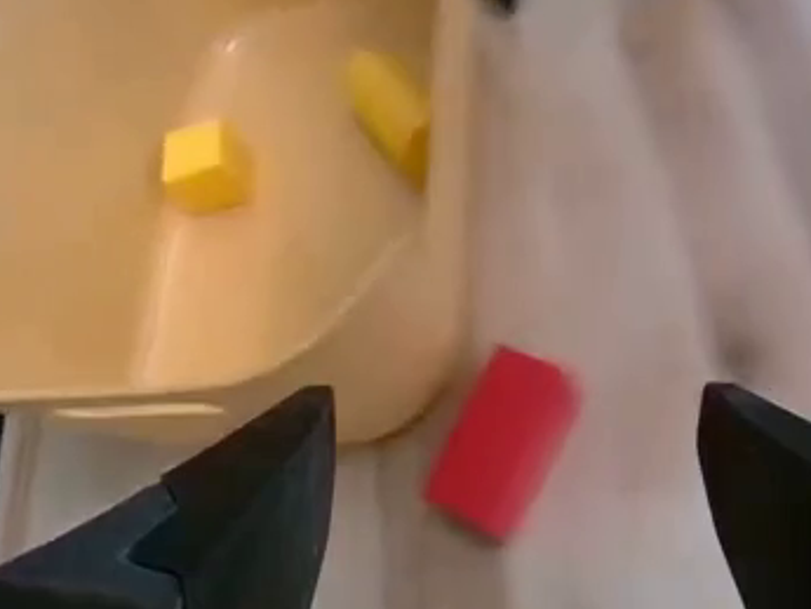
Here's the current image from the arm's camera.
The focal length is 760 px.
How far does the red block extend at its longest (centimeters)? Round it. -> 6 cm
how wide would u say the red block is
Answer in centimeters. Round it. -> 4 cm
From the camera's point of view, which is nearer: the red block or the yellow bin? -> the red block
